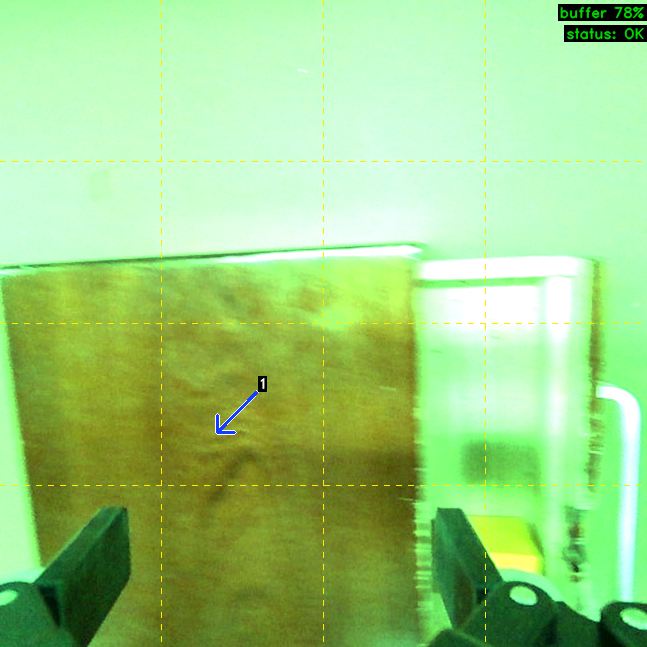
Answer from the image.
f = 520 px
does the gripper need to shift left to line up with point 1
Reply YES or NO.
YES
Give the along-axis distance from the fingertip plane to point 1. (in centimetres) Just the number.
14.0
